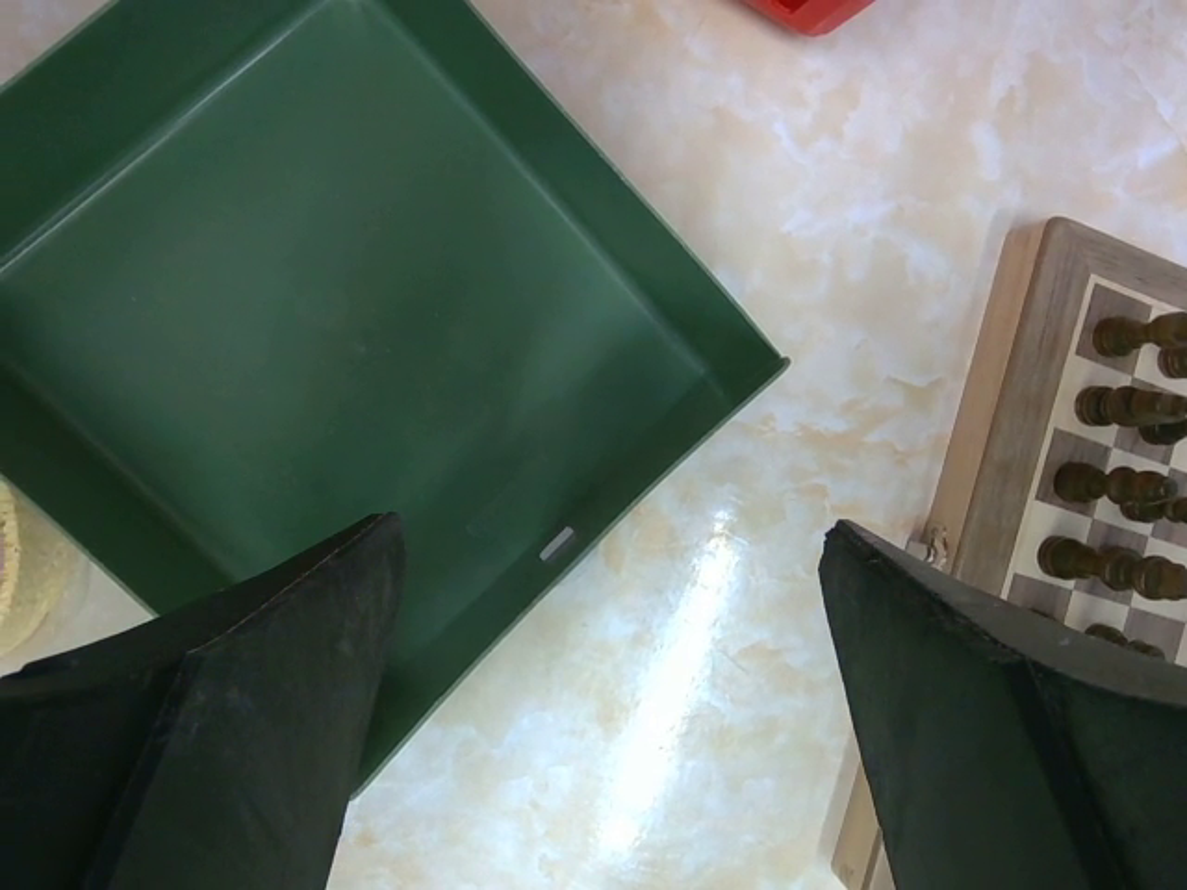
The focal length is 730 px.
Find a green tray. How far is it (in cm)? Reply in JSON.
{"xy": [327, 279], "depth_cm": 25.5}
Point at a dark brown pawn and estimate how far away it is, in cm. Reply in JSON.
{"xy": [1115, 334], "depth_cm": 29.0}
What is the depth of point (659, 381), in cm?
28.0
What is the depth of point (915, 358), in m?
0.305
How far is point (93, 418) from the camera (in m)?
0.241
